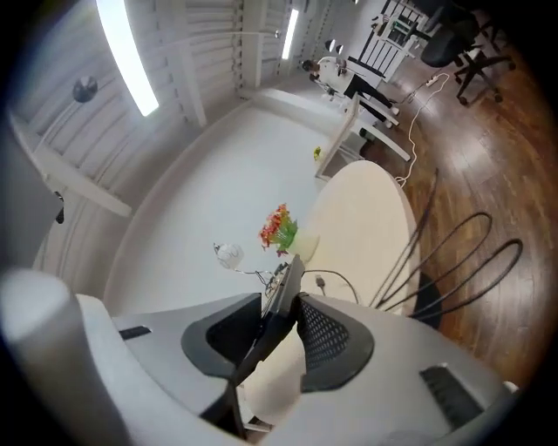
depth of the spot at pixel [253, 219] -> Looks like 1521 millimetres.
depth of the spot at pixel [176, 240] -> Looks like 1270 millimetres.
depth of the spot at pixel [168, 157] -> Looks like 1391 millimetres.
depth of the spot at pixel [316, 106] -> Looks like 2114 millimetres.
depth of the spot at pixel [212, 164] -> Looks like 1612 millimetres.
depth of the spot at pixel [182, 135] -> Looks like 1519 millimetres.
